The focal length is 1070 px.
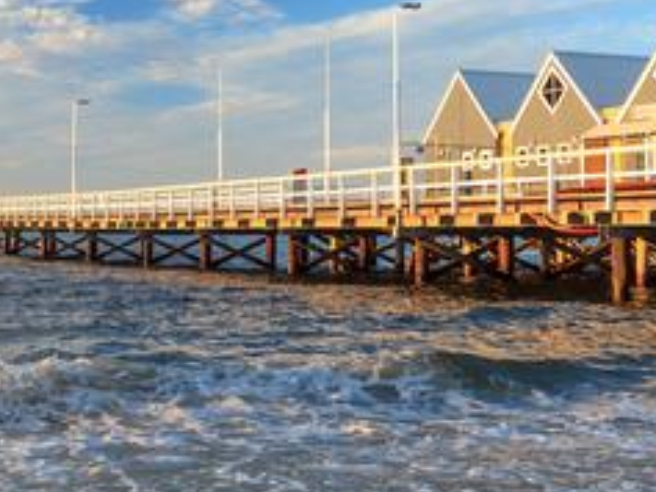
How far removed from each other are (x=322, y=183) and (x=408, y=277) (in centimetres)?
391

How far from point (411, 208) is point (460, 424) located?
61.8 ft

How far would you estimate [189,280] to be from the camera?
32205 mm

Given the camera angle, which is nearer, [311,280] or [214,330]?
[214,330]

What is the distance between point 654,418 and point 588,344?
5.20 meters

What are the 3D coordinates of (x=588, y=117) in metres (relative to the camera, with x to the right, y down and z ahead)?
(9.32, -4.63, 38.31)

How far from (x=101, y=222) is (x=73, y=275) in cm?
822

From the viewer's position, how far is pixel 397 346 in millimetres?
13753

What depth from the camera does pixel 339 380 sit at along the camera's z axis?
35.7ft

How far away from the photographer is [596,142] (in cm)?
3740

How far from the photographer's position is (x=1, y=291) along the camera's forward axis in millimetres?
28131

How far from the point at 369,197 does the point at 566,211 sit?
10377mm

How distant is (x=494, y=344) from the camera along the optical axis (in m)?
14.1

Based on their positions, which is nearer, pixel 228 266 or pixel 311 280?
pixel 311 280

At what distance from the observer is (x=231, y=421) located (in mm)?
8922

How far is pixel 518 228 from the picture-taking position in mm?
22785

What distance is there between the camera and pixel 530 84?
45.9 metres

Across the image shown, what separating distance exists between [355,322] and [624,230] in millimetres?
5990

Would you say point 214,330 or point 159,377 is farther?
point 214,330

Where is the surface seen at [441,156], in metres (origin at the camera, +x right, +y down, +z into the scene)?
(4.91, -3.92, 46.31)

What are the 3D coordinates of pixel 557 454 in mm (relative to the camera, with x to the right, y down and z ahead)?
(1564, 1416, 7433)

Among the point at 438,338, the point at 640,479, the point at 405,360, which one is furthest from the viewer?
the point at 438,338

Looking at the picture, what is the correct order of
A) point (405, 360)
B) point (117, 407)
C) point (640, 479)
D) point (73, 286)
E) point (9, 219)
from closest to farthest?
1. point (640, 479)
2. point (117, 407)
3. point (405, 360)
4. point (73, 286)
5. point (9, 219)
